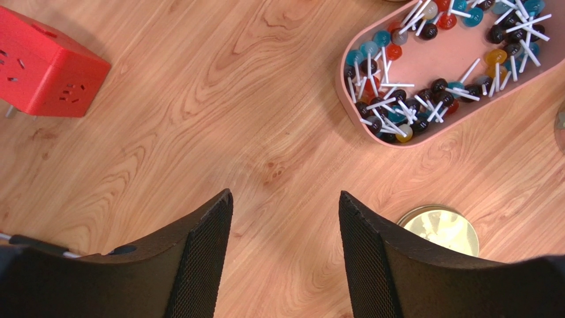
how far left-right is the red cube relative to the hand Answer: 17.6 centimetres to the left.
how far left-right is the pink tray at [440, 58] relative to the hand Answer: 13.9 centimetres to the right.
if the hand moves 5 centimetres straight ahead, does it still fall short of the red cube Answer: Yep.
If we only count the gripper's forward direction, how far is the pink tray from the fingertips? Answer: 15.9 centimetres.
